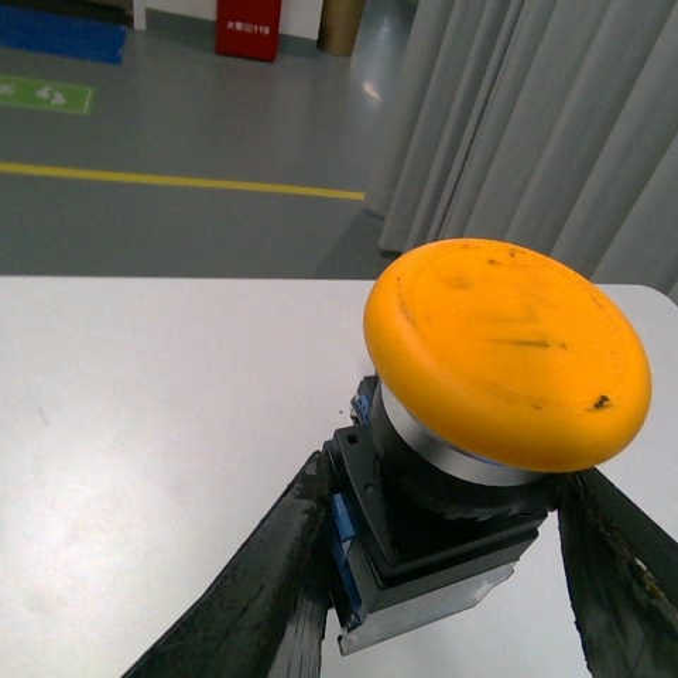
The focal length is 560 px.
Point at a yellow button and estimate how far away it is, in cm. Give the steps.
Pixel: (504, 345)
Opposite edges: (366, 302), (649, 408)
Size in the image = sqrt((649 - 366)^2 + (408 - 302)^2) = 302 px
Actual size ≈ 3.8 cm
Depth = focal length * actual size / size in the image = 560 * 3.8 / 302 = 7.0 cm
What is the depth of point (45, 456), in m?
0.292
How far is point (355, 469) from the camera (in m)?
0.088
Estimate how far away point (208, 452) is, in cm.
31.9
